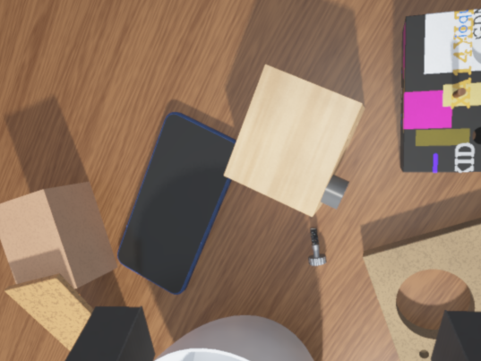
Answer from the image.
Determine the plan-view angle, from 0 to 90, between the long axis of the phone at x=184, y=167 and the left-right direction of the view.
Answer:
66 degrees
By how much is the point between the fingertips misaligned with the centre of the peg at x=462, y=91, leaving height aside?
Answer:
10.9 cm
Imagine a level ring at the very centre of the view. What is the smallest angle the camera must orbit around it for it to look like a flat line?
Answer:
69 degrees
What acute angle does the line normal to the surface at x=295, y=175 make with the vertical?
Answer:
0 degrees
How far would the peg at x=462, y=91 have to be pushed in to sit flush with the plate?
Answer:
1.8 cm
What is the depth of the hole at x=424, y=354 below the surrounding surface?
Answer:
0.8 cm
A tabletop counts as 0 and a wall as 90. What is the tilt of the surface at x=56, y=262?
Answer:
0 degrees
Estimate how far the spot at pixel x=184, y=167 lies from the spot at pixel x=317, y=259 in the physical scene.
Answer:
13.2 cm
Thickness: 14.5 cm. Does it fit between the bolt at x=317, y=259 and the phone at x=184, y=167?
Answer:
no
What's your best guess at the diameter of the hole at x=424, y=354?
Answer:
0.7 cm
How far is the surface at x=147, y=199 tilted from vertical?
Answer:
90 degrees
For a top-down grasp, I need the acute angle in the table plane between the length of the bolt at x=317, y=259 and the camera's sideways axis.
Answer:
81 degrees
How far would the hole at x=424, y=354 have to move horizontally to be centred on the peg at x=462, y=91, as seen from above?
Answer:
18.5 cm
